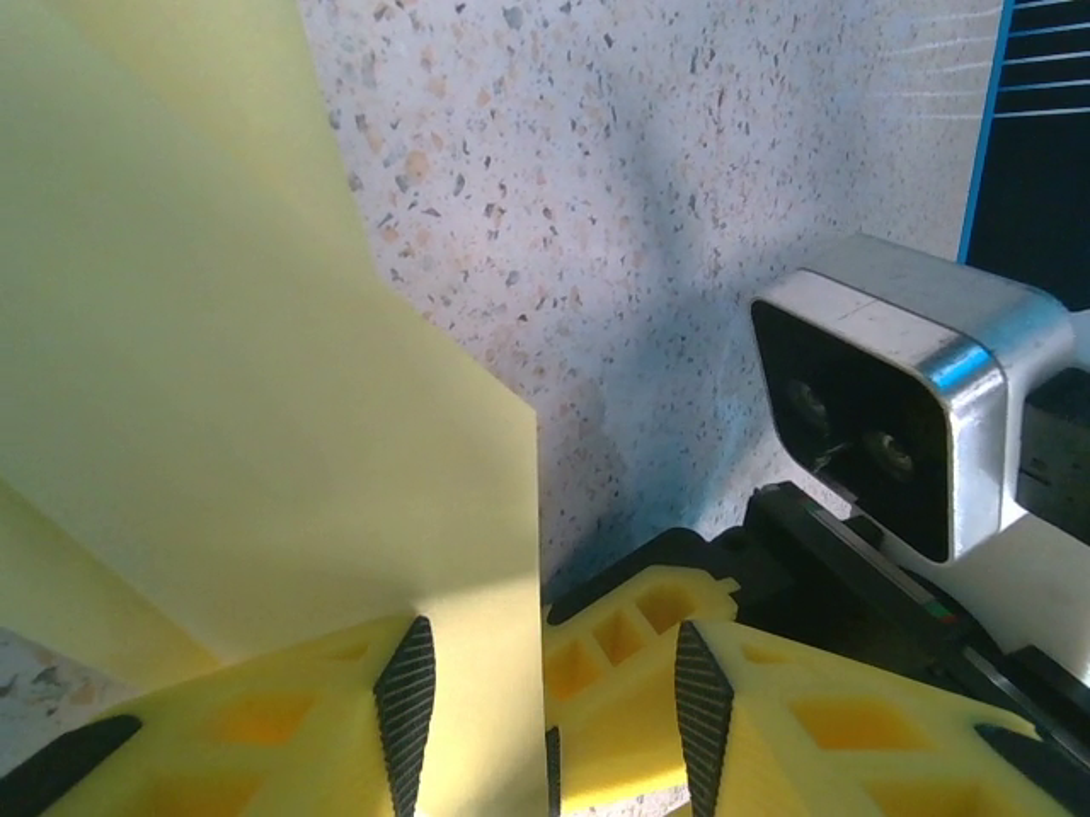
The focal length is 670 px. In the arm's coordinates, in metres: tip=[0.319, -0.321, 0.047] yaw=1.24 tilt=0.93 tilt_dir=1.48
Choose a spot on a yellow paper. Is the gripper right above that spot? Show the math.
Yellow paper: pixel (232, 417)
Spot straight below the gripper: (453, 601)
Gap right in the image ≈ -0.027 m
Gap up in the image ≈ 0.035 m
Image right, in the arm's axes = (cos(yaw), sin(yaw)) = (cos(1.24), sin(1.24)) = (0.325, 0.946)
Image up, in the arm's axes = (-sin(yaw), cos(yaw)) = (-0.946, 0.325)
Move = gap right × image right + gap up × image up = -0.027 × (0.325, 0.946) + 0.035 × (-0.946, 0.325) = (-0.042, -0.014) m
New position = tip + move = (0.319, -0.321) + (-0.042, -0.014) = (0.277, -0.335) m
Distance to move = √((-0.042)² + (-0.014)²) = 0.044 m
Lined up (within 0.02 m)? 0.044 ≥ 0.02, so no
